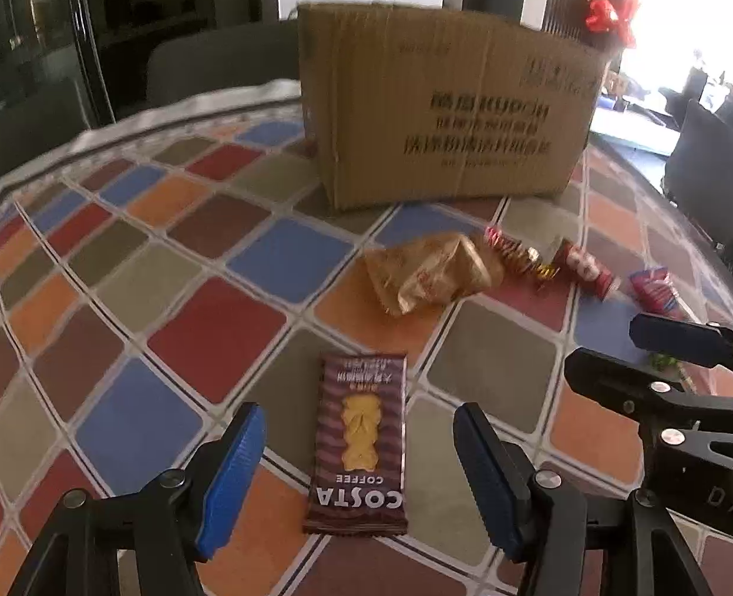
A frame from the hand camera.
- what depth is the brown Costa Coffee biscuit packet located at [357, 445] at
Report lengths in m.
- Depth: 0.154m.
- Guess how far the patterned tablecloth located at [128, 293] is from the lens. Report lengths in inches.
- 8.5in from the camera.
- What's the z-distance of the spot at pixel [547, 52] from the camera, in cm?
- 18.8cm, roughly.
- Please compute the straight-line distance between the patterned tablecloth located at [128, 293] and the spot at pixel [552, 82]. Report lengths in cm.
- 34.4cm
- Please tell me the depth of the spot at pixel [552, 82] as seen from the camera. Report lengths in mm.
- About 208mm.
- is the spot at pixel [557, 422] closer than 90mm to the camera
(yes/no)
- no
